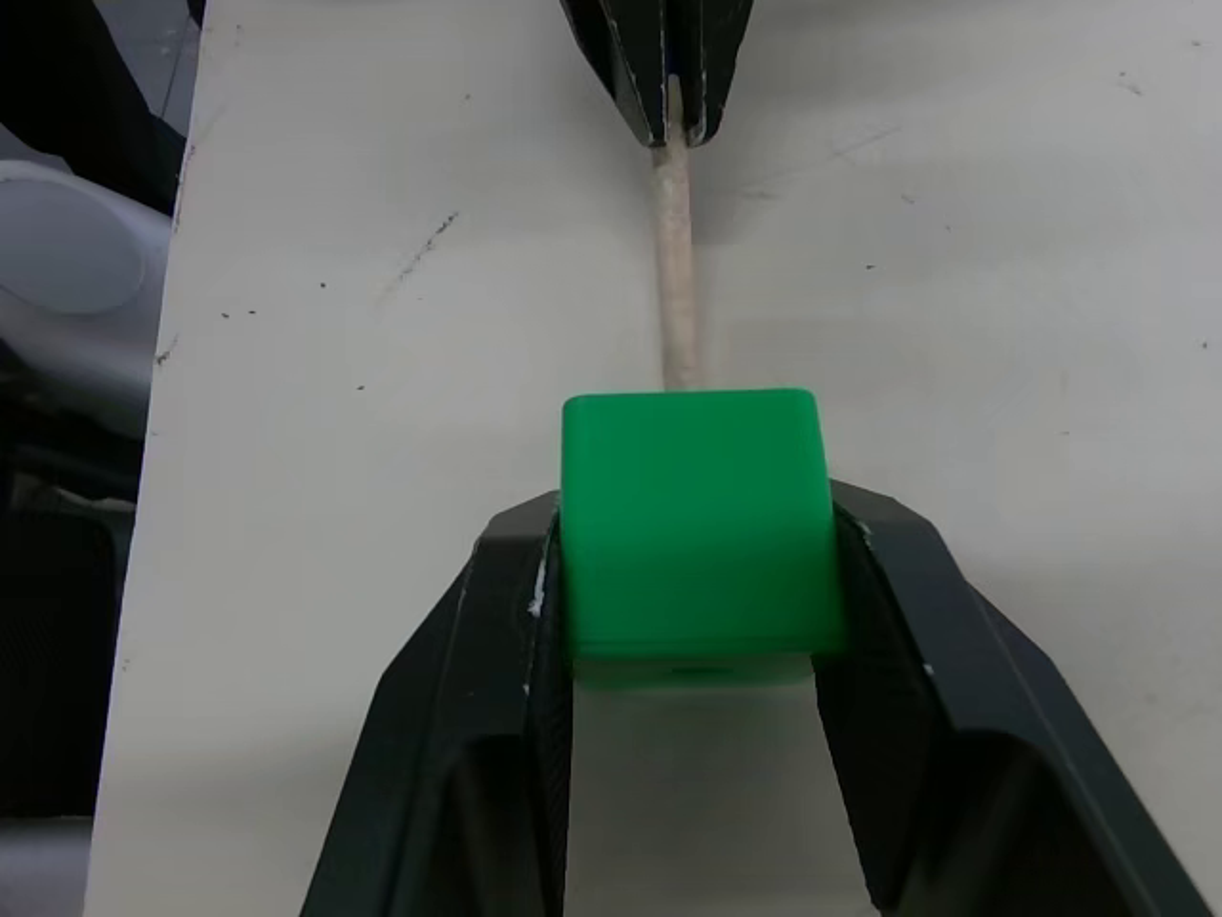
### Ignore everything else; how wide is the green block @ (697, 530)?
2.7 centimeters

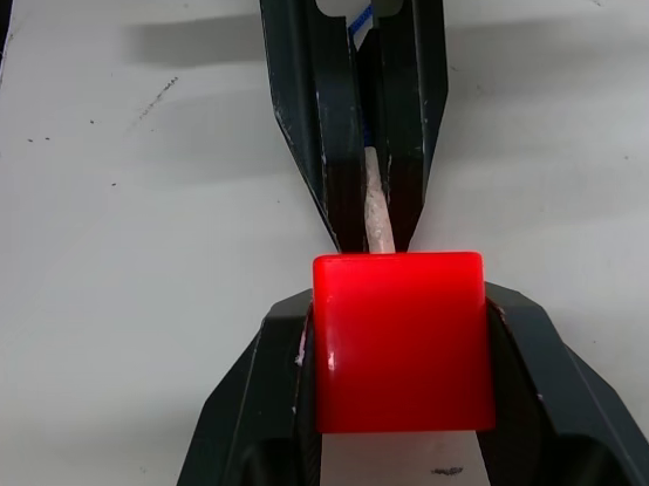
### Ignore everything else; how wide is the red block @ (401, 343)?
2.8 centimeters

